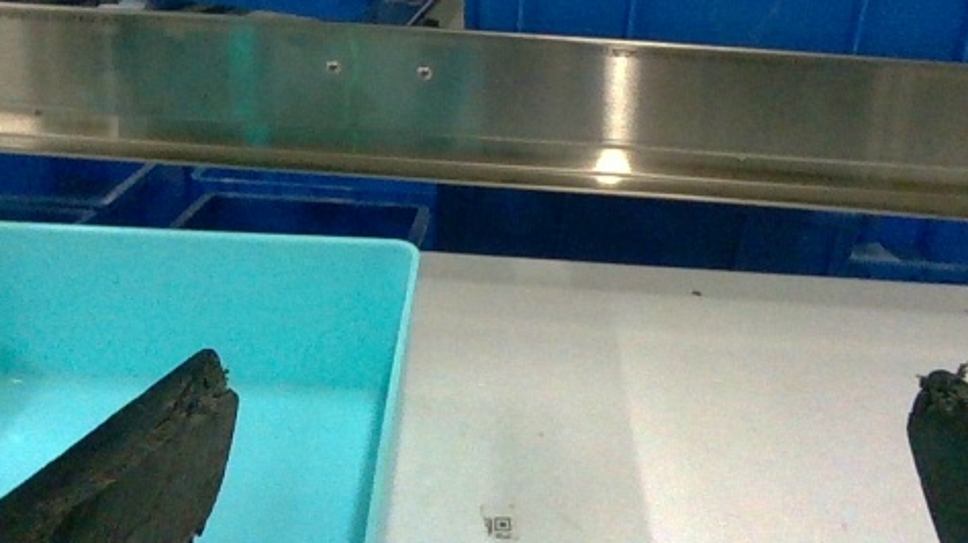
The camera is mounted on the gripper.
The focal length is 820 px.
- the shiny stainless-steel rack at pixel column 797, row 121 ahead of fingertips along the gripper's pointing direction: 38.4 cm
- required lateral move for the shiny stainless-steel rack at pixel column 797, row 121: right
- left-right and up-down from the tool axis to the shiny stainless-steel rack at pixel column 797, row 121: right by 17.0 cm, down by 14.3 cm
